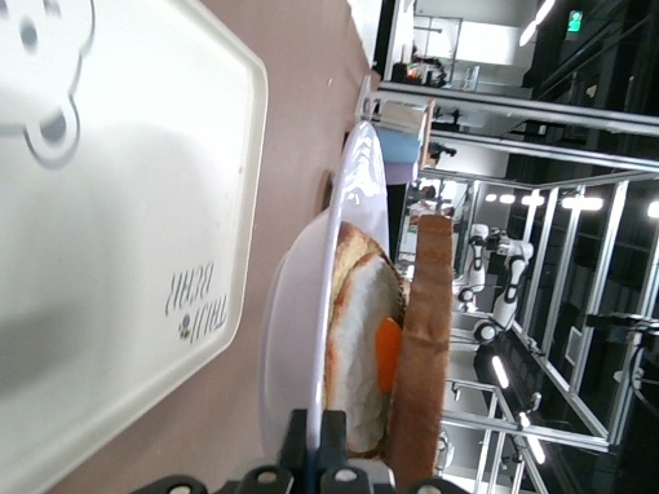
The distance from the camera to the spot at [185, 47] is 33.4 cm.
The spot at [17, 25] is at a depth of 20.2 cm.
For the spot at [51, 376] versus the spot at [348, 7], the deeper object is the spot at [348, 7].
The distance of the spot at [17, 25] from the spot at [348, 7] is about 77.3 cm.
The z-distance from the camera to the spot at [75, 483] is 28.8 cm.
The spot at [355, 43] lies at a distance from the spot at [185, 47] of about 75.9 cm.
